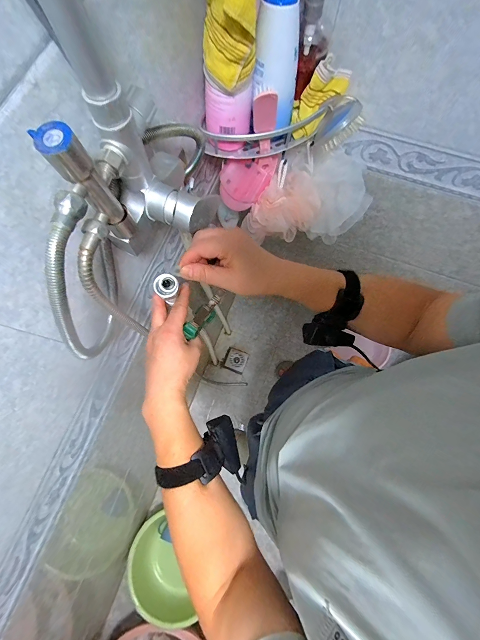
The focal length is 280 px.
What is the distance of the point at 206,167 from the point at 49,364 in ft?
1.543

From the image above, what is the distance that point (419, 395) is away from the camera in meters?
0.249

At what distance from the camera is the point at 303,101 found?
449 millimetres

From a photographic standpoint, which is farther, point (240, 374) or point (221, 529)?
point (240, 374)

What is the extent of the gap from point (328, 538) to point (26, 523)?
16.67 inches

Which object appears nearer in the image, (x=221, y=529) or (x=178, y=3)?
(x=221, y=529)

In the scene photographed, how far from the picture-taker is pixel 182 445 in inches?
12.41

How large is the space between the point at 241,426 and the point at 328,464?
3.699 ft

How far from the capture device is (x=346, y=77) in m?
0.421

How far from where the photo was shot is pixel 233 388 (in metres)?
1.337

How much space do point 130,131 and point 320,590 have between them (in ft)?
1.323

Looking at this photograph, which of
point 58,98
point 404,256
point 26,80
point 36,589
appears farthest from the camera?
point 36,589

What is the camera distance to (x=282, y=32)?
35.8cm

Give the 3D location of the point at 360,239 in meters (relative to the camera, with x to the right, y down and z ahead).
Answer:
(0.361, -0.243, 0.842)

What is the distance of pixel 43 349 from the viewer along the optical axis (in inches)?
12.35

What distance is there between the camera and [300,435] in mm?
353

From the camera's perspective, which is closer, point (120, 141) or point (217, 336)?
point (120, 141)

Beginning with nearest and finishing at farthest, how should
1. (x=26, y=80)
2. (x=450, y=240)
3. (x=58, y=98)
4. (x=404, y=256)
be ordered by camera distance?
(x=26, y=80) < (x=58, y=98) < (x=450, y=240) < (x=404, y=256)

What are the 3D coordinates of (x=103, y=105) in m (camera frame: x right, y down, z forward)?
(-0.108, -0.169, 0.220)

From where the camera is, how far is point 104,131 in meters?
0.244

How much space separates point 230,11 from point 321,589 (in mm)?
532

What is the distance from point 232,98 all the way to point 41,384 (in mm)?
455

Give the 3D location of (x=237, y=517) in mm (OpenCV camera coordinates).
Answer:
(-3, 223, 317)
